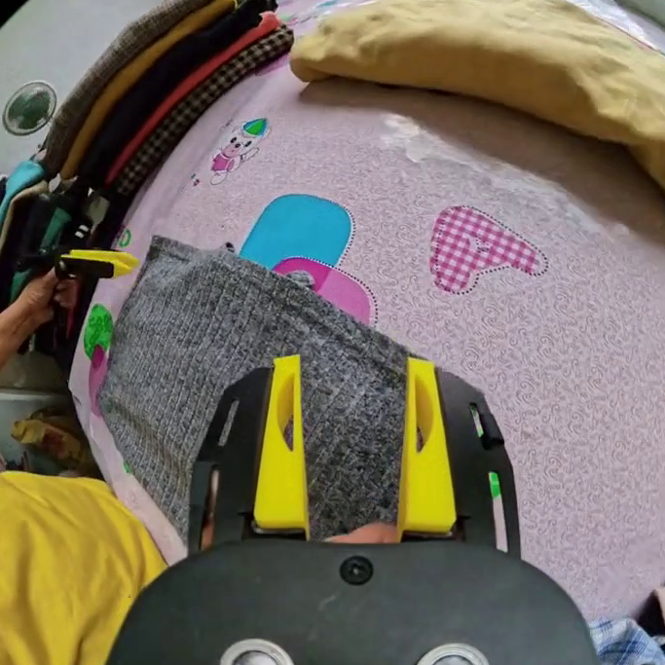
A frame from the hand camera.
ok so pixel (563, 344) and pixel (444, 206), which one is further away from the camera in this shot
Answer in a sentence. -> Pixel (444, 206) lies farther out.
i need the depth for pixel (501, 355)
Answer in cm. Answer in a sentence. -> The depth is 21.0 cm.
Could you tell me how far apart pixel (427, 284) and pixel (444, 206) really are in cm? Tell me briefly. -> Straight line: 9.2 cm.
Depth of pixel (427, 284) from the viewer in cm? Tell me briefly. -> 25.3 cm, roughly.
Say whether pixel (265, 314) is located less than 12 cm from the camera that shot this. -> No
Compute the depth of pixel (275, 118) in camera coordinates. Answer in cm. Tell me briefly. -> About 41.6 cm from the camera.
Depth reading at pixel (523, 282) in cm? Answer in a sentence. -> The depth is 21.5 cm.
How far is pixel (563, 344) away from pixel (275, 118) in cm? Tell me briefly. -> Approximately 55.7 cm.
